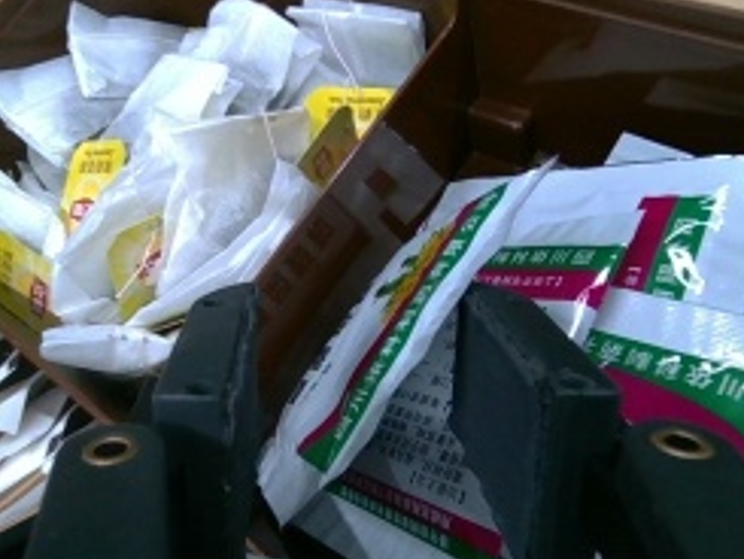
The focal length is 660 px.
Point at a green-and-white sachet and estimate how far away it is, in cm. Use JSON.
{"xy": [417, 320], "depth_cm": 13.0}
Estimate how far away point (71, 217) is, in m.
0.178
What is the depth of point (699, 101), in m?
0.136
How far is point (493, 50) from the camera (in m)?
0.160
